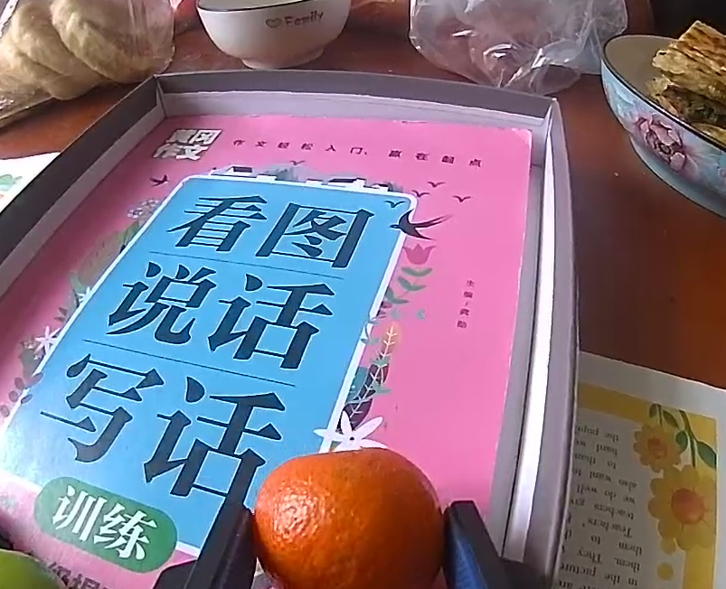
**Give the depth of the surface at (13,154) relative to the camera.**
13.4in

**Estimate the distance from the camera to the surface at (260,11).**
13.0in

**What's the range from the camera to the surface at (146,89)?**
11.4in

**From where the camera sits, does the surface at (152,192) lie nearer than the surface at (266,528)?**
no

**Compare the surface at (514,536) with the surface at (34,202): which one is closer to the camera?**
the surface at (514,536)

